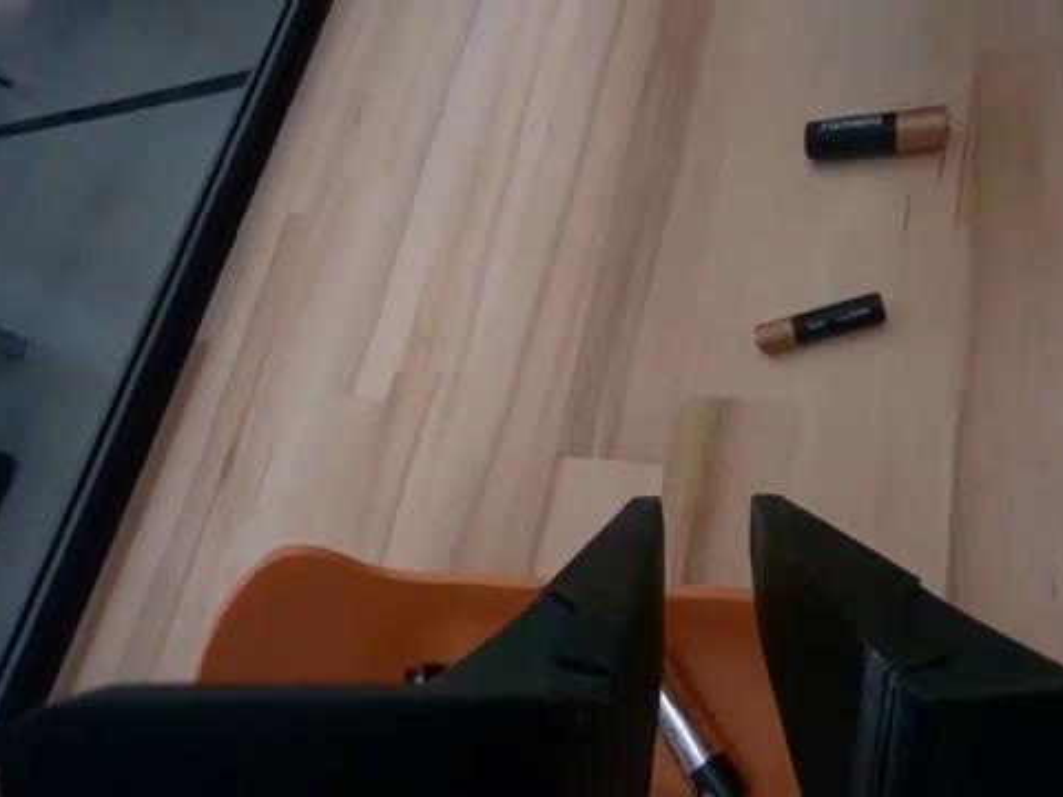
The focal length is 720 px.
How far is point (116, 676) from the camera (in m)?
0.33
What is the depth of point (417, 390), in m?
0.31
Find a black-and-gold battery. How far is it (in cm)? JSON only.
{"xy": [855, 313], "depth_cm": 23.6}
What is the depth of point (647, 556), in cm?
8.3
